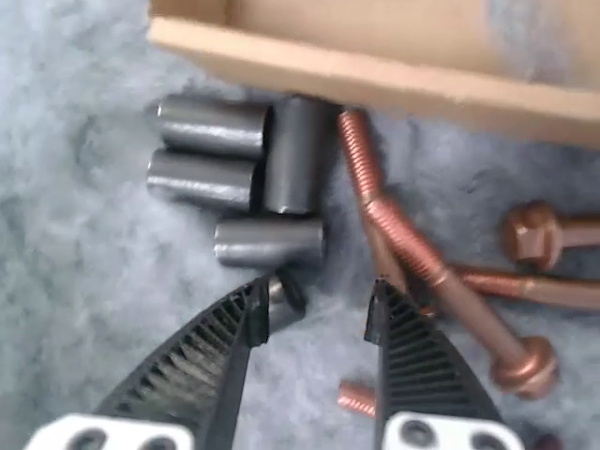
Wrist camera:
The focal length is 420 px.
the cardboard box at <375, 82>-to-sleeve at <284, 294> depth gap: 3.4 cm.
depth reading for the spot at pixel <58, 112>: 16.4 cm.
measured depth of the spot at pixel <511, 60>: 13.6 cm.
